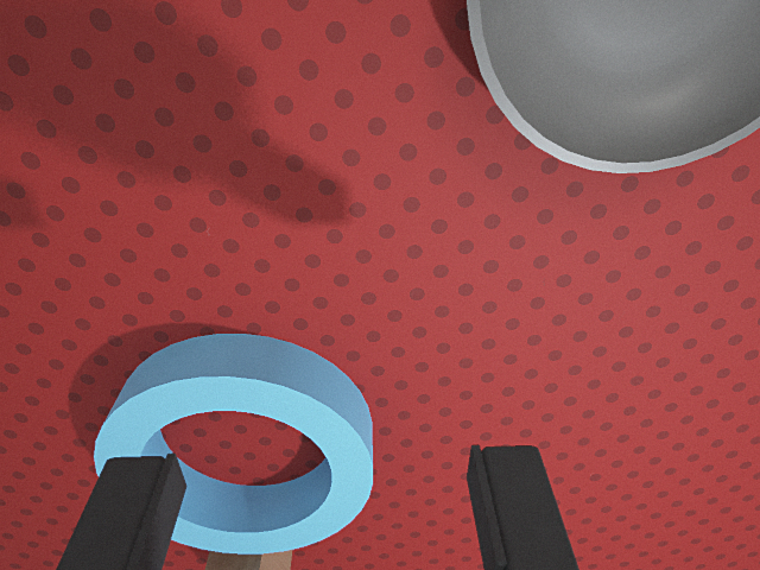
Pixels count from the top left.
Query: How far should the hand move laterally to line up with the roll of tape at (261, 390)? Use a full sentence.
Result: The side-to-side move that centers the gripper on the roll of tape is 2.7 cm to the left.
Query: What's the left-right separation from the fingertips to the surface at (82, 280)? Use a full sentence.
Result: Relative to the jaws, the side-to-side position of the surface at (82, 280) is 9.1 cm to the left.
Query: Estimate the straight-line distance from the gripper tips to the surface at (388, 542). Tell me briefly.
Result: The surface at (388, 542) lies roughly 18.7 cm from the fingertips.
